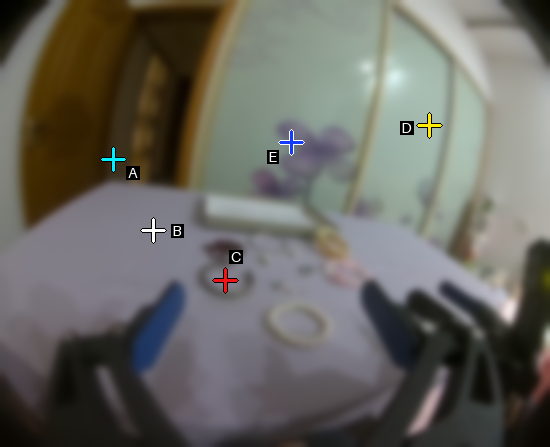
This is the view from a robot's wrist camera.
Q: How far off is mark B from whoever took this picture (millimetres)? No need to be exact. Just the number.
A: 327
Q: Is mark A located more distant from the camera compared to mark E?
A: yes
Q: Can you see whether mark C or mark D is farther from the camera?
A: mark D
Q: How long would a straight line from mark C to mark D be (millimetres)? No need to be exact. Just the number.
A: 1588
